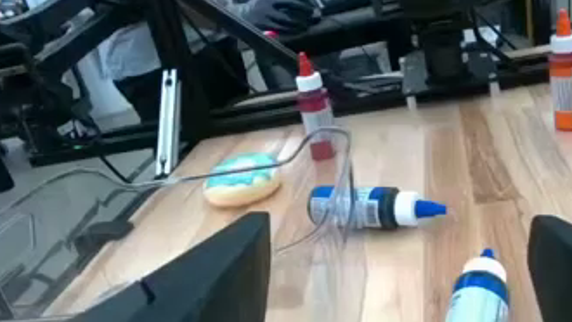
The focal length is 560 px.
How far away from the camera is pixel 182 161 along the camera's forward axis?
2.529ft

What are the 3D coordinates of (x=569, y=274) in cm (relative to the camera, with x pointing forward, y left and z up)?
(8.6, -4.5, -1.8)

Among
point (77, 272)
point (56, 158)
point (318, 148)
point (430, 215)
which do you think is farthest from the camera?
point (56, 158)

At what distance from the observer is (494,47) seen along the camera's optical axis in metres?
0.73

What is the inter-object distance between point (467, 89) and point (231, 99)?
13.83 inches

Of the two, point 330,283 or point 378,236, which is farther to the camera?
point 378,236

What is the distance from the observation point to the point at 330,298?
0.41m

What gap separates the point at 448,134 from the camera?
0.62 meters

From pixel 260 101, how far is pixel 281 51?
0.11 meters

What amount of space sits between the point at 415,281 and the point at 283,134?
1.308 ft

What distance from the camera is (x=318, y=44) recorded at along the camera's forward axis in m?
1.11

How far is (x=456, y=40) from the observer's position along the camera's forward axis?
69.8 cm

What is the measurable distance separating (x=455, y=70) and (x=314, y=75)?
210 mm

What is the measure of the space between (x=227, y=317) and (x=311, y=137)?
0.56 metres

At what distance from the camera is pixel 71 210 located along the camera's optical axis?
67.8 centimetres

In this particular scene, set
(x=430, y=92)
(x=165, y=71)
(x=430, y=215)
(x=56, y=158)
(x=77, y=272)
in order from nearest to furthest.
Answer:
(x=430, y=215) < (x=77, y=272) < (x=430, y=92) < (x=165, y=71) < (x=56, y=158)

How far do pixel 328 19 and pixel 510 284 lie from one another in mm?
846

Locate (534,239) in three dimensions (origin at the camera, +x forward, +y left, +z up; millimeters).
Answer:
(100, -46, -15)

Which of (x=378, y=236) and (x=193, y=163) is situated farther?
(x=193, y=163)

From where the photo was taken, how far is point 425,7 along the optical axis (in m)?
0.53

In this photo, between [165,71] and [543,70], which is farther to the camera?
[165,71]

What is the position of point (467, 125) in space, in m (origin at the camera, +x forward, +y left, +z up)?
(0.630, -0.208, 0.041)

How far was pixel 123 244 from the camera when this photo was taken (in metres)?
0.58
